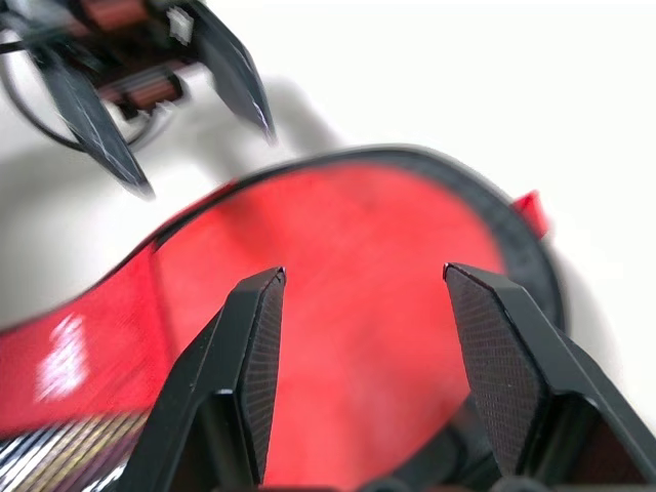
Does the surface at column 472, row 363 sit beyond the 13 cm mark from the camera? (Y/N)
N
What's the range from the camera to the surface at column 218, row 88?
19.1 cm
distance from camera to the surface at column 509, row 292?
7.8 cm
what is distance between the surface at column 218, row 88 and the surface at column 509, row 292
16.4 cm
